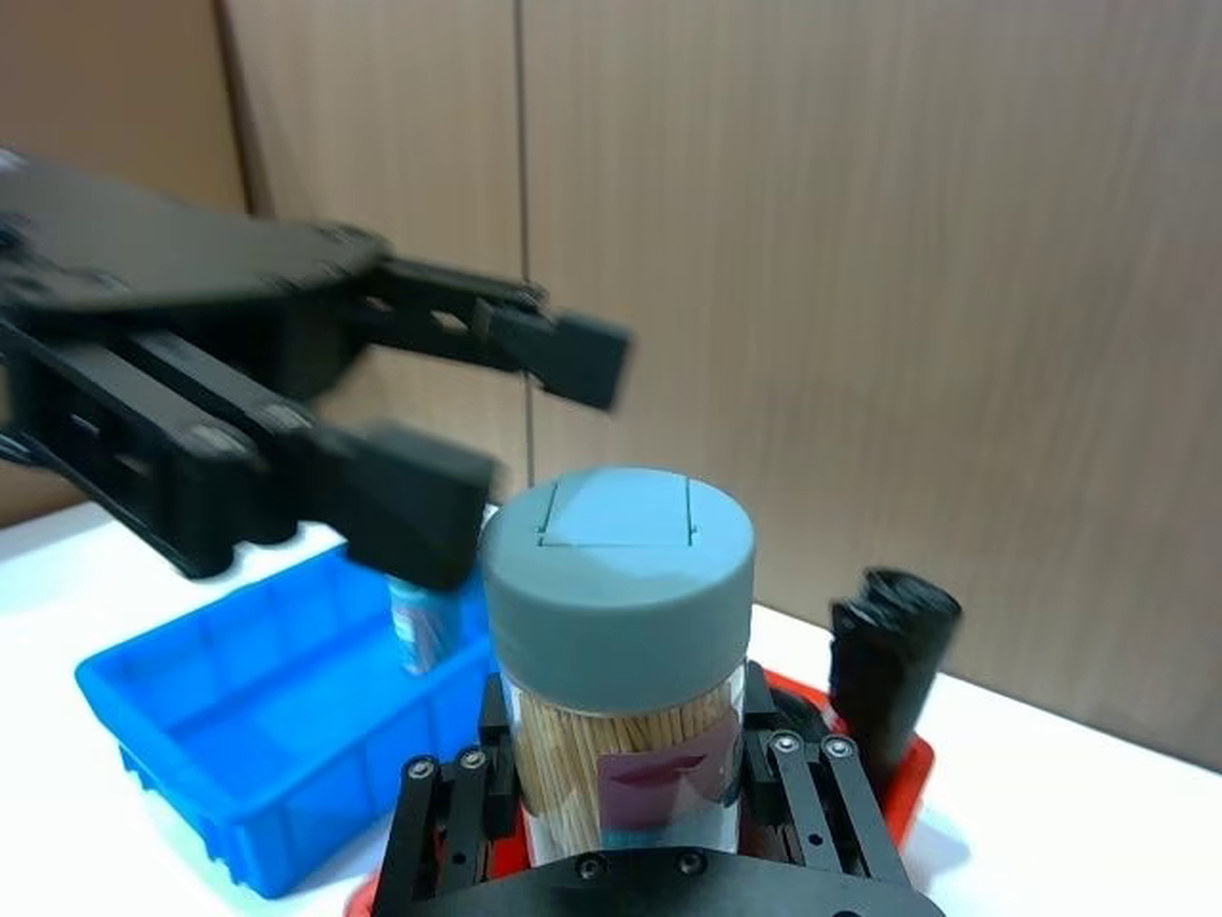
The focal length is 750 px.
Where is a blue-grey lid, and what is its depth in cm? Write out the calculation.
Position in the image: (617, 568)
Endpoints: (487, 590), (751, 590)
Apparent span = 751 - 487 = 264 px
Real span ≈ 3.9 cm
Distance = focal length · real span / apparent span = 750 · 3.9 / 264 = 11.1 cm
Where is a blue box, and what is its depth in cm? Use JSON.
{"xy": [270, 711], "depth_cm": 49.4}
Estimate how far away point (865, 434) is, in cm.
52.4
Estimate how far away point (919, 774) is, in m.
0.36
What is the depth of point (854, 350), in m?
0.51
